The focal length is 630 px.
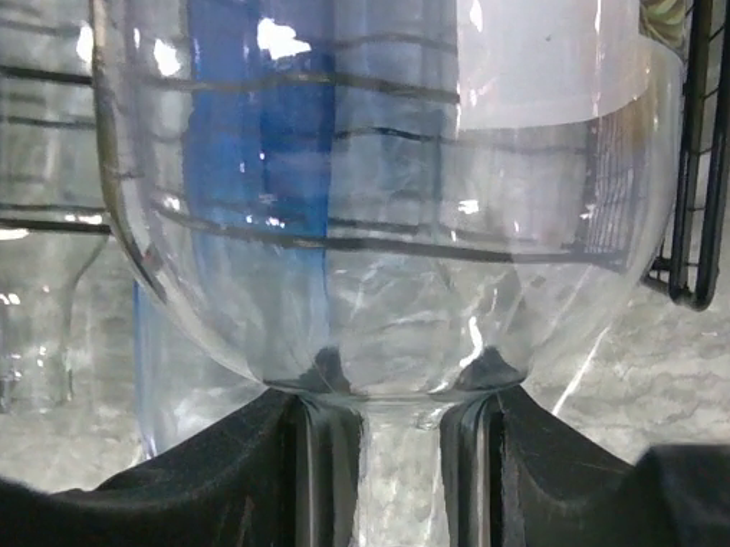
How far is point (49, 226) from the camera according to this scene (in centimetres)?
28.7

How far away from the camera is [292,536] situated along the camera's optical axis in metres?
0.101

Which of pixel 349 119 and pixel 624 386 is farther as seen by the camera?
pixel 624 386

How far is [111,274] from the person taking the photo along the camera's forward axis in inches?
11.99

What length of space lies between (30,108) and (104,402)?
0.140m

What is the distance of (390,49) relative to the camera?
0.102 metres

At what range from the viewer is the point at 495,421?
0.102 m

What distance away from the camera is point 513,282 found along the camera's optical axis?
0.114 m

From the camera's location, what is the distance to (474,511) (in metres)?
0.115

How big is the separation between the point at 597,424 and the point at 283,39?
0.228 m

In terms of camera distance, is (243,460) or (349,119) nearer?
(243,460)

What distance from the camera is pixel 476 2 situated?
3.91 inches

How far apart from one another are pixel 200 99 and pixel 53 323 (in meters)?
0.212

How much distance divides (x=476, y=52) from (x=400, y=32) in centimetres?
1.3

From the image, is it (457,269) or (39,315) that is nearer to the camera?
(457,269)

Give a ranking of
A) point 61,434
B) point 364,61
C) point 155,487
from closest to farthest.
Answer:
point 155,487, point 364,61, point 61,434

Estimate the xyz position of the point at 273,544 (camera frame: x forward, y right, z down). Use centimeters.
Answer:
(9.0, -1.3, 3.9)

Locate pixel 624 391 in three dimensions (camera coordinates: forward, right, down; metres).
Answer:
(0.265, 0.115, 0.052)

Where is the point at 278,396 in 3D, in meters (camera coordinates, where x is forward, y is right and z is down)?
(0.113, -0.015, 0.022)

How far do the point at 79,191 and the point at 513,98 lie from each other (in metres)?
0.246

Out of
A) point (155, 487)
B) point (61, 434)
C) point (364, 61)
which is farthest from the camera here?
point (61, 434)

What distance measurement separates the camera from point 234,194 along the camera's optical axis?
11.0 centimetres

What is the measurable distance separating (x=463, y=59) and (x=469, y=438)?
0.223ft
